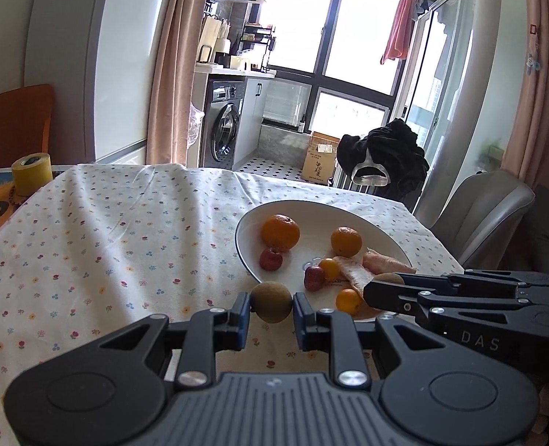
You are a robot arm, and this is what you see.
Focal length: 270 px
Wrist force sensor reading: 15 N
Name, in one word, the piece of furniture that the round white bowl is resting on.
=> Table
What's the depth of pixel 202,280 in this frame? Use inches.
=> 10.2
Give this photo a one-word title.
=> Tabletop
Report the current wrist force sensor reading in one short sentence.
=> The wrist force sensor reads 15 N.
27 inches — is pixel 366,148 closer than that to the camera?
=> no
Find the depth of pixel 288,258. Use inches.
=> 12.5
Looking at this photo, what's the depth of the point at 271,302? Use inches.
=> 5.7
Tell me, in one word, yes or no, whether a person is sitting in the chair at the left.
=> No
